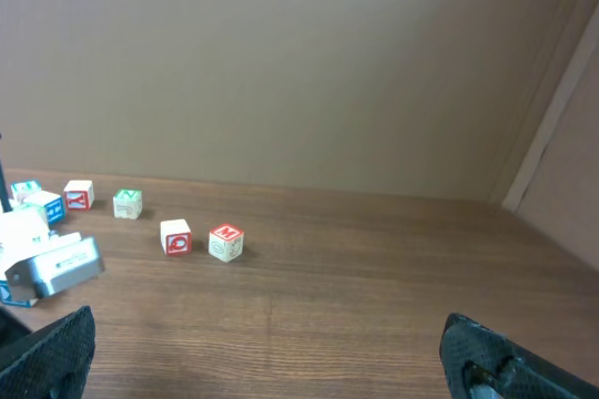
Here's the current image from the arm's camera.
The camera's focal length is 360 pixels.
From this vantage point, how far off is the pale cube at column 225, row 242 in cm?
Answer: 41.7 cm
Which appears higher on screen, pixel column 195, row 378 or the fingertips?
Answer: the fingertips
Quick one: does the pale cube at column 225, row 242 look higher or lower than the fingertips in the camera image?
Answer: higher
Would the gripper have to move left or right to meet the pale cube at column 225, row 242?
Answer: left
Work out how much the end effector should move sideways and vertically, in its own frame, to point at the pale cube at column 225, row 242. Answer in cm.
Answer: 5.1 cm to the left / 14.8 cm down
